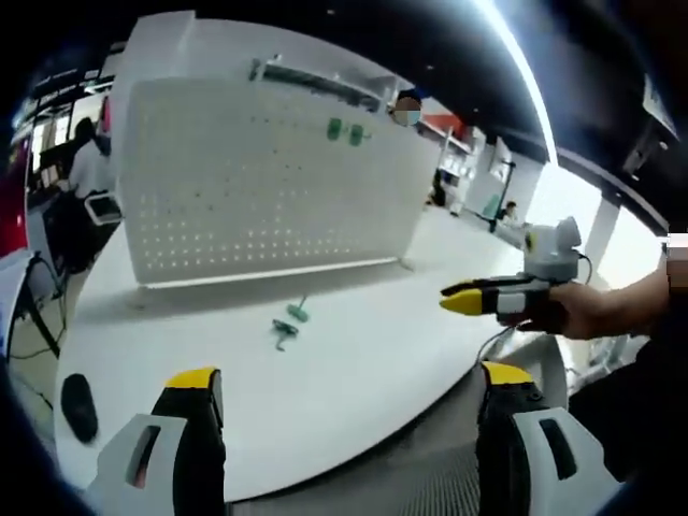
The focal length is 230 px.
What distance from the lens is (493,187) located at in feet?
13.665

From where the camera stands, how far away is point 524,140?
3.338 metres

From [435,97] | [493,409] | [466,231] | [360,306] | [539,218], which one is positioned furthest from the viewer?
[539,218]

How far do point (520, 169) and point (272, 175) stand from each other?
5.870 meters

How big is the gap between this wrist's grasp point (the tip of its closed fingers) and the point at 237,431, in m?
0.199

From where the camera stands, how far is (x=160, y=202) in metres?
0.268

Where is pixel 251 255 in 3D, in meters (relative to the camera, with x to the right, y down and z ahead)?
(-0.188, -0.014, 0.420)

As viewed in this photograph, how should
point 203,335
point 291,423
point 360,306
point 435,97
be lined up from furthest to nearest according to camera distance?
point 435,97 > point 360,306 > point 203,335 > point 291,423

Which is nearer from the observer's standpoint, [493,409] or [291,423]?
[493,409]

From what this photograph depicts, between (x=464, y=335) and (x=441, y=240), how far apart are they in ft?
2.257

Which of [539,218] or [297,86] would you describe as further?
[539,218]

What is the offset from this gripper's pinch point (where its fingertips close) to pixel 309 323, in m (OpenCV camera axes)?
(-0.063, 0.053, 0.257)

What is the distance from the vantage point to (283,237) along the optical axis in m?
0.441

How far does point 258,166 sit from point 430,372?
451 mm

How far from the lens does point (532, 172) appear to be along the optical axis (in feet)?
12.026

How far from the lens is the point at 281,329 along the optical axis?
350 mm

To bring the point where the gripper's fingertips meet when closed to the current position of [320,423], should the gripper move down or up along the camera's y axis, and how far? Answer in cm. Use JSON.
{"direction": "down", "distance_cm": 14.5}

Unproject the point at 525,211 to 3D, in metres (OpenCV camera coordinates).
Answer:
(4.028, -1.163, 3.928)

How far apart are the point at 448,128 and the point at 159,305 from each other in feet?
15.054

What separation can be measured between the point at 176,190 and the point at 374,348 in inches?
16.48

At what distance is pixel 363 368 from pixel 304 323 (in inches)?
4.99

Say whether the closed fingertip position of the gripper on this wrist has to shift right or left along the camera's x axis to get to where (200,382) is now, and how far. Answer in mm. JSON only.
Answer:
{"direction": "left", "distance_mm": 62}

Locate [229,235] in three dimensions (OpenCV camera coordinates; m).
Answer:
(-0.213, -0.048, 0.375)

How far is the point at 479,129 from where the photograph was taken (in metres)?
3.841

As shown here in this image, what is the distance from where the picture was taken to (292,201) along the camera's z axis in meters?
0.412

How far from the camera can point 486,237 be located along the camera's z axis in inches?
59.74

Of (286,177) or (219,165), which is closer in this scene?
(219,165)
